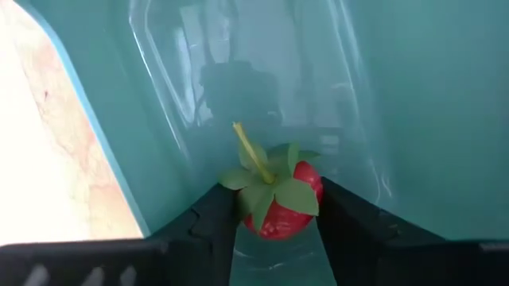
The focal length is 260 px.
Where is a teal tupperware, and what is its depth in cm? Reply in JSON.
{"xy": [364, 79], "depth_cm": 9.9}
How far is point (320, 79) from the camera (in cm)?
9.9
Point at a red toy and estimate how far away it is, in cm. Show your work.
Position in the image: (276, 183)
Opposite edges: (259, 234), (281, 145)
Size in the image = sqrt((281 - 259)**2 + (234 - 145)**2) = 92 px
Actual size ~ 3.2 cm
Depth = focal length * actual size / size in the image = 260 * 3.2 / 92 = 9.0 cm
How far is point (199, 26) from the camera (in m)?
0.093
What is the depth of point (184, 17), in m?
0.092
